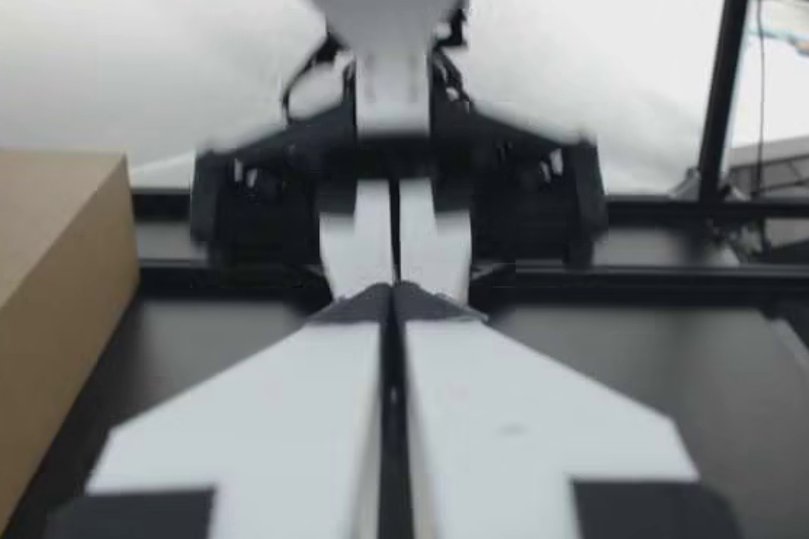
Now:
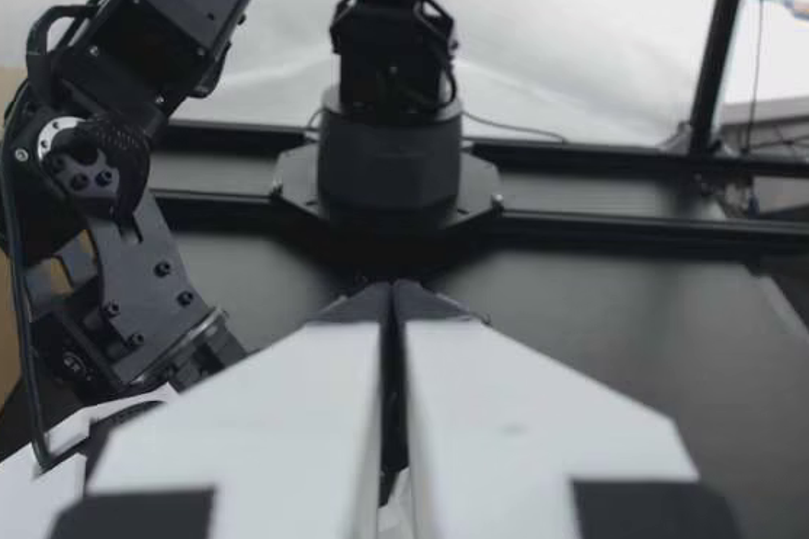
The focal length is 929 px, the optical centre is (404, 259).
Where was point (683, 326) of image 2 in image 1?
[700, 375]
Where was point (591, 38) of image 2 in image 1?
[595, 90]
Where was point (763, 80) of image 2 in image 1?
[769, 121]
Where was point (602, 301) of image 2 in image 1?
[617, 354]
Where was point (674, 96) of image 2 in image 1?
[682, 143]
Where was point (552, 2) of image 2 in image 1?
[555, 57]
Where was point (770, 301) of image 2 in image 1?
[785, 343]
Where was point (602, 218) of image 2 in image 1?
[614, 270]
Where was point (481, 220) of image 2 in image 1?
[494, 277]
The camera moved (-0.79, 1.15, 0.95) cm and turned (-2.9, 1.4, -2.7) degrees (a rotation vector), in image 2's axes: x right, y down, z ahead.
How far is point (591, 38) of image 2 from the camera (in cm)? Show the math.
Match in image 1: (595, 90)
Lens distortion: small
With the camera's turn undone = (595, 90) rotated by (2.9, -1.4, 2.7) degrees = (582, 51)
Shift in y = 51 - 38 = 13 px
Pixels from centre = 51 - 259 = -208 px
Depth = (focal length * move down - pixels from centre * move ahead) / shift = (929 * 1.15 - (-208) * 0.95) / 13 = (1068.35 - (-197.6)) / 13 = 1265.95 / 13 = 97.4 cm
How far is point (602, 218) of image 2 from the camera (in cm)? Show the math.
Match in image 1: (614, 270)
Lens distortion: small
With the camera's turn undone = (614, 270) rotated by (2.9, -1.4, 2.7) degrees = (591, 232)
Shift in y = 232 - 218 = 14 px
Pixels from centre = 232 - 259 = -27 px
Depth = (focal length * move down - pixels from centre * move ahead) / shift = (929 * 1.15 - (-27) * 0.95) / 14 = (1068.35 - (-25.65)) / 14 = 1094 / 14 = 78.1 cm
